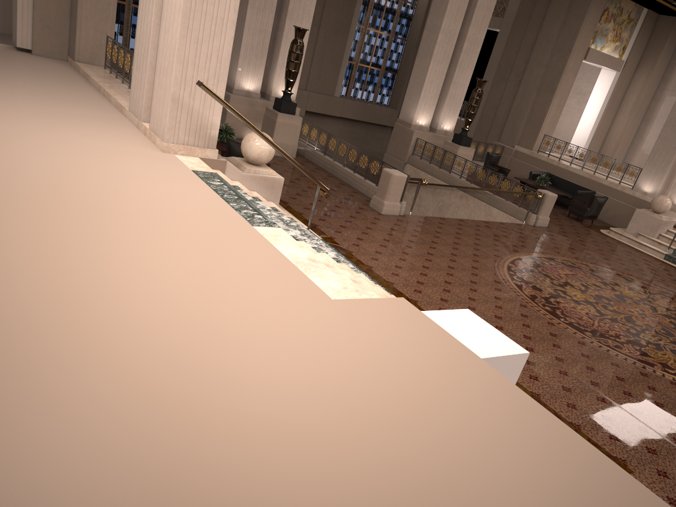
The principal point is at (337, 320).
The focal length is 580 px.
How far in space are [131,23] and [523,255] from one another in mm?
15117

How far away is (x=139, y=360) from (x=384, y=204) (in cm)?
870

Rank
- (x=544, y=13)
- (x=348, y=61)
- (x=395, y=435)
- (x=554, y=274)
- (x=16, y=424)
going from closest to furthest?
(x=16, y=424), (x=395, y=435), (x=554, y=274), (x=544, y=13), (x=348, y=61)

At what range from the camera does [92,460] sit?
8.30 feet

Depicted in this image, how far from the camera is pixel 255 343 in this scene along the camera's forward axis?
149 inches

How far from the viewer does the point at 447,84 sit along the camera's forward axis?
57.6 feet

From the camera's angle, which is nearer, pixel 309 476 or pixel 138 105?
pixel 309 476

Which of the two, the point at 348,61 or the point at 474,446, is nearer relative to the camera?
the point at 474,446

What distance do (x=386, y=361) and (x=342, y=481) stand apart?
1.34m

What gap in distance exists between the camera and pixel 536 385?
21.3 feet

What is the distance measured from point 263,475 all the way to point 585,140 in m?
23.0

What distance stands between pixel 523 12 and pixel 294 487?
70.3 feet

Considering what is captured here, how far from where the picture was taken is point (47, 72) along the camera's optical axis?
406 inches

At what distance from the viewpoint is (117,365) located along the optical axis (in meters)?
3.19

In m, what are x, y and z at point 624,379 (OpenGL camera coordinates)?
(3.57, -0.74, -7.26)

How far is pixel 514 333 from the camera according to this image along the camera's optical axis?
7690mm

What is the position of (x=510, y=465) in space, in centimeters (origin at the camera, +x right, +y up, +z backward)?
(98, -82, -330)

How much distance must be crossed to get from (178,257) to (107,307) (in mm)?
1082

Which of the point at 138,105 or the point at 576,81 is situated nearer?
the point at 138,105

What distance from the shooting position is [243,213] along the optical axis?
6096mm

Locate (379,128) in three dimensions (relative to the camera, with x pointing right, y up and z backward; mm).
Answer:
(1828, 8366, -25359)

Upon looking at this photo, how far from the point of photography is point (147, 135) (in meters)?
7.94

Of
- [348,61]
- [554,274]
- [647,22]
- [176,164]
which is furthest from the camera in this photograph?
[348,61]
